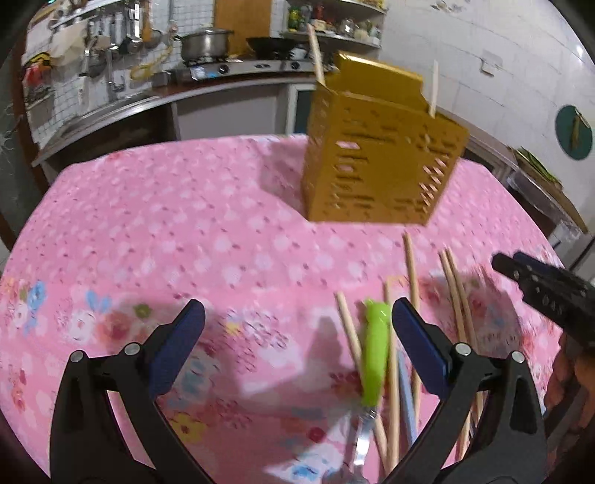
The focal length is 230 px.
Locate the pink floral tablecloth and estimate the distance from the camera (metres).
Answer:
(185,231), 0.204 metres

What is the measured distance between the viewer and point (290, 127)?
1.190 meters

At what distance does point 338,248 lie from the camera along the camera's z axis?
0.213 m

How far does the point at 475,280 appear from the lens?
0.656ft

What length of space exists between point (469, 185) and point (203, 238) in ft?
1.590

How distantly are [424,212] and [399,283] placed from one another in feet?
0.338

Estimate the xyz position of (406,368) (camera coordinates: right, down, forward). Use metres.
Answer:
(0.081, 0.096, 0.136)

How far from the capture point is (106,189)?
239mm

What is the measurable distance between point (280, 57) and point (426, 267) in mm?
1342

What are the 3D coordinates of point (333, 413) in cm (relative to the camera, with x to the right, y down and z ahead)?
(2.3, 11.2, 11.4)

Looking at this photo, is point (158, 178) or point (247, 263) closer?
point (247, 263)

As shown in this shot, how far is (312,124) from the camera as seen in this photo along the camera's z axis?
8.36 inches

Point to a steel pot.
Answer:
(204,43)

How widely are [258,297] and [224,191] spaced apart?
14.0 cm

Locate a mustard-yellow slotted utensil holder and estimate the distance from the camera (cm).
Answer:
(379, 156), 18.6 cm

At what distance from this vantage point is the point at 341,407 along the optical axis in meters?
0.117

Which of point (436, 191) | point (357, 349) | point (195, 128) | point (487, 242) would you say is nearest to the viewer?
point (357, 349)

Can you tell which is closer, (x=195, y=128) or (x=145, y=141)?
(x=145, y=141)

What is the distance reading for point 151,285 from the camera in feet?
0.523

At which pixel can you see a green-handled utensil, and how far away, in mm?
(369, 357), 133 mm

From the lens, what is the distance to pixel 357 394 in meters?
0.124
